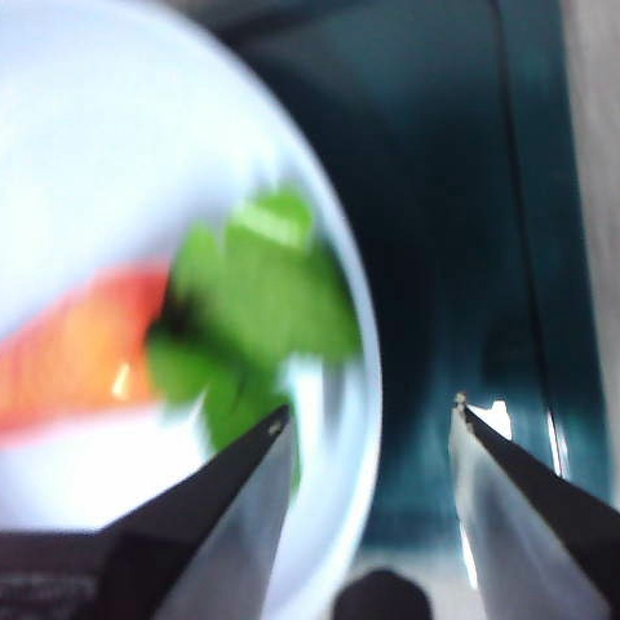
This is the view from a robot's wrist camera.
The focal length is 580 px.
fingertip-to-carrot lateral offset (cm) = 7.6 left
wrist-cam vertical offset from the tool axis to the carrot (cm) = 0.6 up
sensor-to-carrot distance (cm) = 14.8
